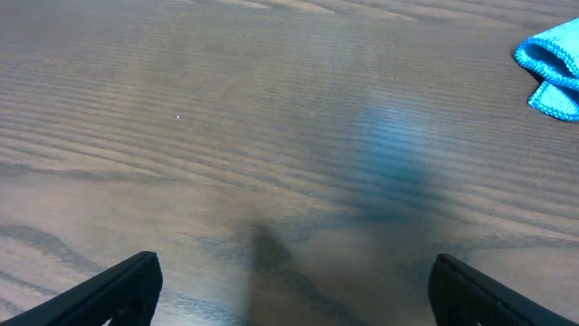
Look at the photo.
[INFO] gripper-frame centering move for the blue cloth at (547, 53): Right 18.6 cm, up 5.1 cm
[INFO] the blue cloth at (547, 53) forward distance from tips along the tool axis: 15.4 cm
